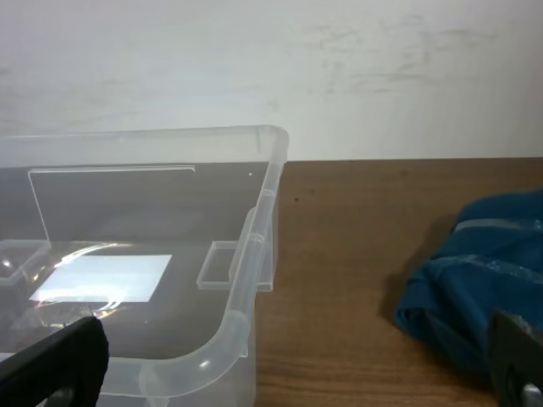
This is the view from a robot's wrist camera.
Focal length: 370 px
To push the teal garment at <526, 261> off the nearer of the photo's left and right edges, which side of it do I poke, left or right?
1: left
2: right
1

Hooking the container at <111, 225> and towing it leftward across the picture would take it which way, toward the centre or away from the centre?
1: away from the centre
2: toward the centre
1

